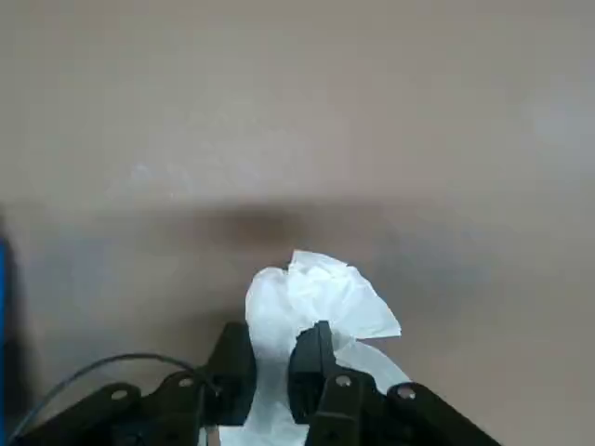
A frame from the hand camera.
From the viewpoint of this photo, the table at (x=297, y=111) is 21.3 centimeters away.
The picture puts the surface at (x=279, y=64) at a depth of 20.9 centimeters.
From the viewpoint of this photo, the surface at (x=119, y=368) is 21.3 centimeters away.
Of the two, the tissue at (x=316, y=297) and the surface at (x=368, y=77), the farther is the surface at (x=368, y=77).
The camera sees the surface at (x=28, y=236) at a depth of 20.0 centimeters.
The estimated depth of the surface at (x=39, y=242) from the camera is 20.1 centimeters.
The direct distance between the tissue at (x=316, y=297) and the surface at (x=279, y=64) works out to 13.8 centimeters.
